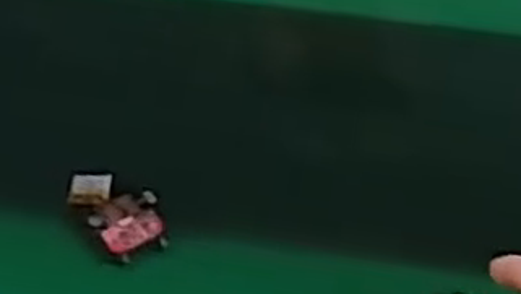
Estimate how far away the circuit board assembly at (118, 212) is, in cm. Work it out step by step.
Opposite edges: (67, 202), (159, 202)
Physical span ≈ 4.8 cm
Span in the image = 159 − 67 = 92 px
Focal length ≈ 1100 px
Depth = focal length × physical span / span in the image = 1100 × 4.8 / 92 = 57.4 cm
